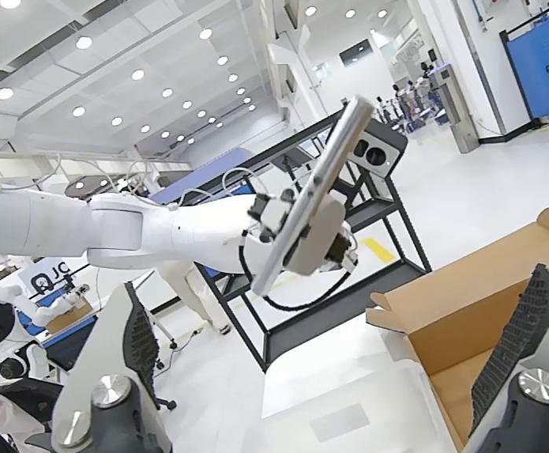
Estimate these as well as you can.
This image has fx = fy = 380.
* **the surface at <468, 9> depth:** 3.65 metres
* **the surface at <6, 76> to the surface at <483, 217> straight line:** 5.74 metres
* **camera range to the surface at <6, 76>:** 5.29 metres
